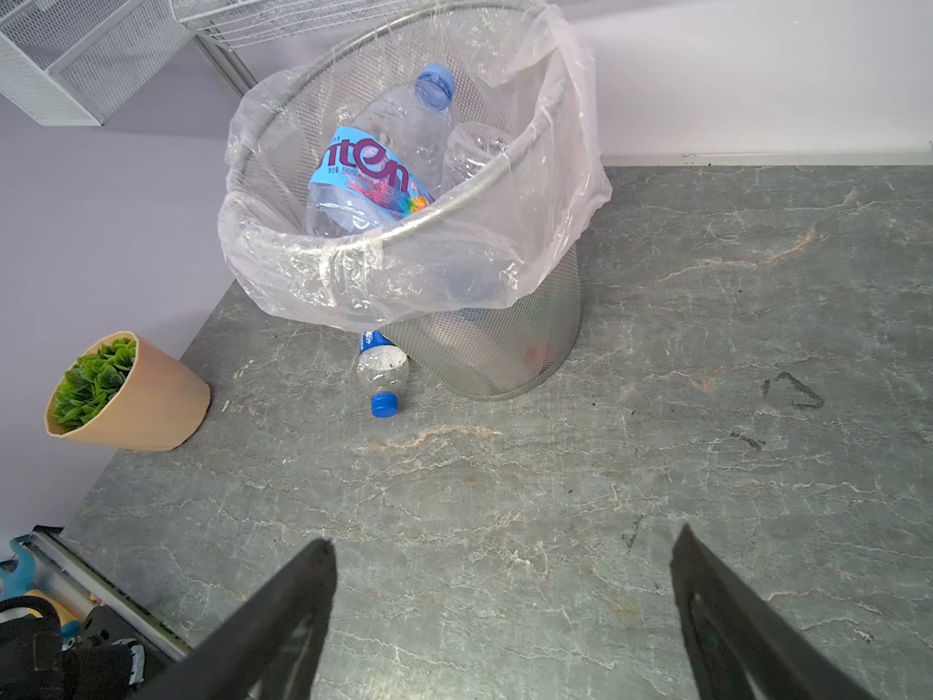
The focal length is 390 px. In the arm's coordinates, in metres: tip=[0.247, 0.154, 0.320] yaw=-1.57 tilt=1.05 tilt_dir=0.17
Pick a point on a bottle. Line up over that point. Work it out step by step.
Bottle: at (382, 360)
Going straight down, the gripper lands at: (598, 589)
Error right in the image ~ -0.220 m
Error up in the image ~ 0.220 m
Image right, in the arm's axes = (cos(yaw), sin(yaw)) = (cos(-1.57), sin(-1.57)) = (0.001, -1.000)
Image up, in the arm's axes = (-sin(yaw), cos(yaw)) = (1.000, 0.001)
Move = error right * image right + error up * image up = -0.220 * (0.001, -1.000) + 0.220 * (1.000, 0.001) = (0.220, 0.220) m
Goal = tip + move = (0.247, 0.154) + (0.220, 0.220) = (0.467, 0.374) m
Length of the move = sqrt(0.220**2 + 0.220**2) = 0.311 m
Already lined up (within 0.02 m)? 0.311 >= 0.02, so no
